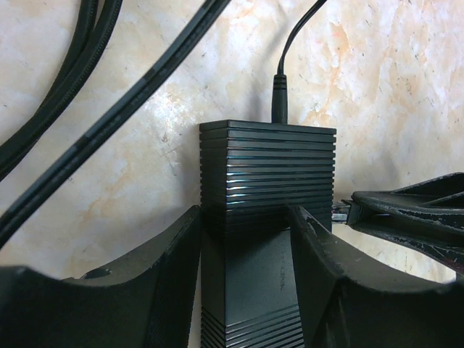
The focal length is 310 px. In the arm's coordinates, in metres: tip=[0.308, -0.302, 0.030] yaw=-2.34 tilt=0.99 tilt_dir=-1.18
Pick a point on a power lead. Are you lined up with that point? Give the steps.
Power lead: at (280, 94)
Spot straight below the gripper: (246, 214)
Offset right in the image ≈ 0.021 m
Offset up in the image ≈ 0.060 m
Image right, in the arm's axes = (cos(yaw), sin(yaw)) = (cos(-2.34), sin(-2.34)) = (-0.696, -0.718)
Image up, in the arm's axes = (-sin(yaw), cos(yaw)) = (0.718, -0.696)
Move = offset right · image right + offset up · image up = 0.021 · (-0.696, -0.718) + 0.060 · (0.718, -0.696) = (0.028, -0.057) m
Target = tip + move = (0.308, -0.302) + (0.028, -0.057) = (0.336, -0.359) m
Distance to move = √(0.028² + (-0.057)²) = 0.064 m
Lined up (within 0.02 m)? 0.064 ≥ 0.02, so no
